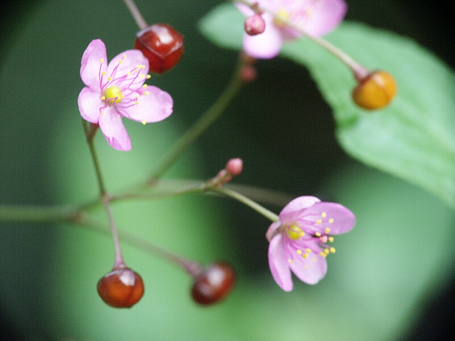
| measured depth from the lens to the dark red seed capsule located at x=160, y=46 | 2.2in |
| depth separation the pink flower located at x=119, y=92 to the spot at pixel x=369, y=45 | 0.9in |
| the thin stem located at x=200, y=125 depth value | 2.8in |
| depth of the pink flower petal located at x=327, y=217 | 2.4in |
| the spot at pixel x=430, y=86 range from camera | 3.2in |
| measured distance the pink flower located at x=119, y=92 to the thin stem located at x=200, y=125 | 0.5in |
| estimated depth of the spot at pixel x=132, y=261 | 3.7in |
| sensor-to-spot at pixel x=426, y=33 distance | 3.5in |
